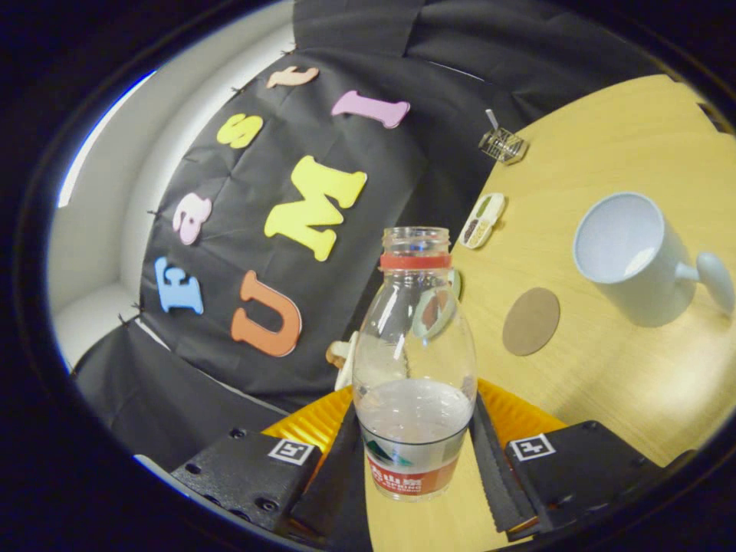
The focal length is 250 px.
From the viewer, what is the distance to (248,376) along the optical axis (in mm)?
908

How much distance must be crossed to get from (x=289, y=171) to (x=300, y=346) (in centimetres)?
73.5

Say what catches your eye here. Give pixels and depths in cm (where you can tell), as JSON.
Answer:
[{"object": "round brown coaster", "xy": [530, 320], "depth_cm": 26.7}, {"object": "white cup", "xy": [630, 257]}, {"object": "clear plastic bottle", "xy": [414, 359]}, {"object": "wooden table", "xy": [650, 399]}, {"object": "small oblong dish", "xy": [483, 219], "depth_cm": 56.7}]

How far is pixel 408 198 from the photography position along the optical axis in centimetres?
78.0

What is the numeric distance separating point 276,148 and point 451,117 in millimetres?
681

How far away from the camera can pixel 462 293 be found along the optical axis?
1.711 ft

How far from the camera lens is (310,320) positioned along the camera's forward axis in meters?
0.86

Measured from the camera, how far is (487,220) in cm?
53.4

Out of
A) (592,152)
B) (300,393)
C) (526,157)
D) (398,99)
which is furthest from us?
(300,393)

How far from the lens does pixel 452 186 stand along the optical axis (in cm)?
76.1

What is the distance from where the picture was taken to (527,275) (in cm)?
32.3

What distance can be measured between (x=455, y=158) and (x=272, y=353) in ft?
3.49

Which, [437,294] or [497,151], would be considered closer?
[437,294]

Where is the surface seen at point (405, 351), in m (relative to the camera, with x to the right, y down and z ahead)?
(0.015, 0.035, 0.097)

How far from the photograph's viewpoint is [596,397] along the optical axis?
0.395 ft

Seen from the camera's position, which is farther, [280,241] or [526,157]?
[280,241]

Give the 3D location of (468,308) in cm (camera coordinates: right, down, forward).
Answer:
(19.5, 7.3, 45.7)

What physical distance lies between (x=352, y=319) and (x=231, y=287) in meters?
0.51
